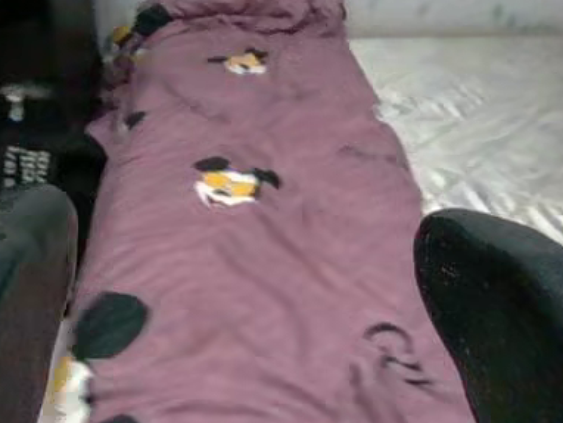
[request] Could you work out the distance between point column 109, row 403 and point column 540, row 142? In m, please.
[reply] Roughly 0.809 m
[request] How far away from the viewer does the purple blanket at column 252, row 252 sit? In m, please.
[reply] Roughly 0.694 m
[request] what depth is point column 537, row 235 at
In m, please.
[reply] Roughly 0.085 m
[request] Relative to the camera, is point column 503, row 233 nearer than point column 540, row 142?
[reply] Yes
[request] How far off is point column 327, row 108 from whoever took this picture? In m, please.
[reply] Roughly 1.025 m
[request] Guess how far point column 363, row 155 is from the lens. In m, please.
[reply] Roughly 0.898 m
[request] From the camera's point of view, is point column 109, row 403 more than 1 m away?
[reply] No
[request] What's the camera's distance to point column 416, row 248? In m, please.
[reply] Roughly 0.109 m
